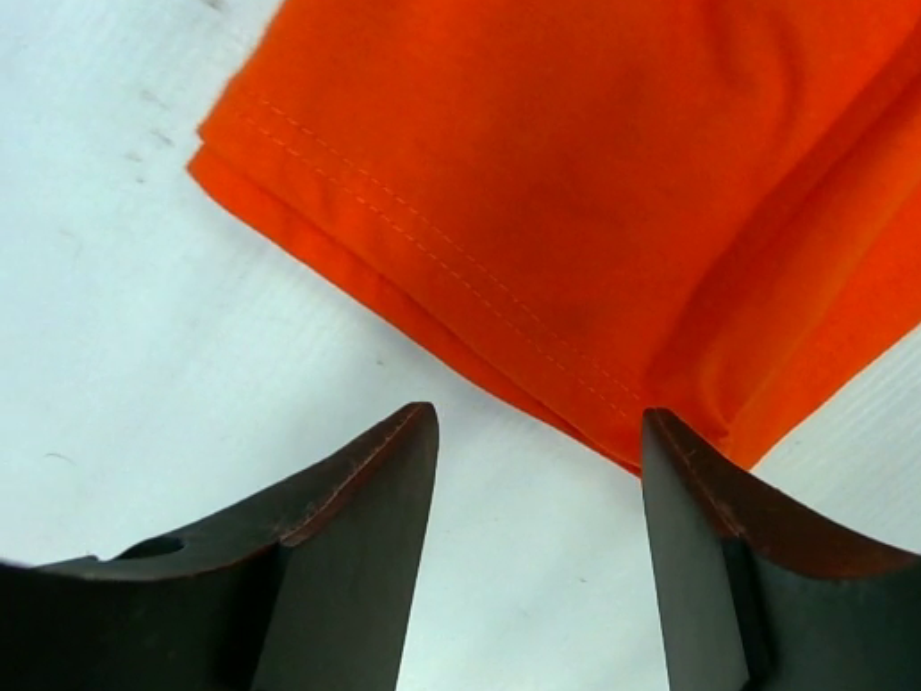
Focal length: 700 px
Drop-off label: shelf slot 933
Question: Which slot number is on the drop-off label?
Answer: The drop-off label says slot 933.

Question: How far must the fingertips go to be at the stitched hem seen at x=448, y=259? No need to be exact. Answer in a sentence.
Answer: The distance separating the stitched hem seen at x=448, y=259 from the fingertips is 58 millimetres.

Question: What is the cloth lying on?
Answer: The cloth is lying on a white surface.

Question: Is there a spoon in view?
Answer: No, there isn't one.

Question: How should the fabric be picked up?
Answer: Pinch an edge and lift gently.

